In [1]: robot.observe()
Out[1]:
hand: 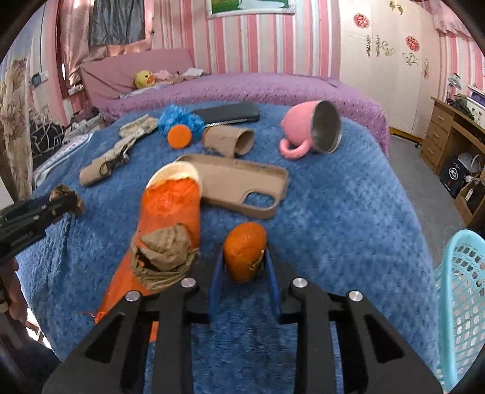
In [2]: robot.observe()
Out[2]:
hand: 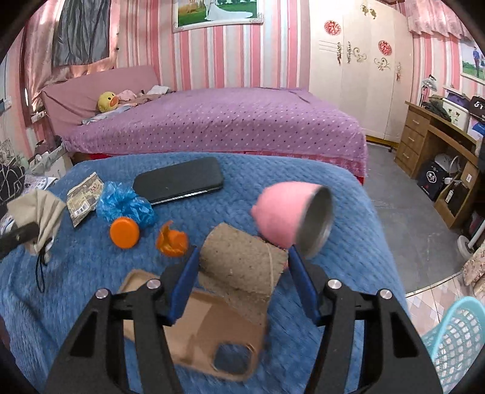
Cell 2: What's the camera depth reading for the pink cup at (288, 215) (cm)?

Roughly 16.3 cm.

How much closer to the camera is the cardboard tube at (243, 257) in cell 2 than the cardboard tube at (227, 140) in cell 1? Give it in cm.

12.3 cm.

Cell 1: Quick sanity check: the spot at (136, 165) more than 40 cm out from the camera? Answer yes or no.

No.

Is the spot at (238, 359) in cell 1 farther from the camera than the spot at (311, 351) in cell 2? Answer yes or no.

No.

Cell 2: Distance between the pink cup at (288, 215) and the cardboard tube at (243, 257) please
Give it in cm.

Roughly 7.2 cm.

